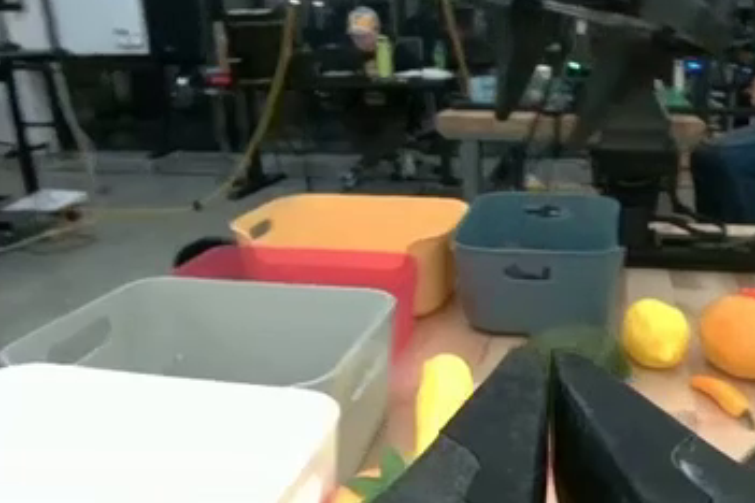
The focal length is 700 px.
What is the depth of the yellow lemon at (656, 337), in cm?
53.8
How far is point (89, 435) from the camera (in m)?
0.362
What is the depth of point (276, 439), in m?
0.339
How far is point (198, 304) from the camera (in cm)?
48.8
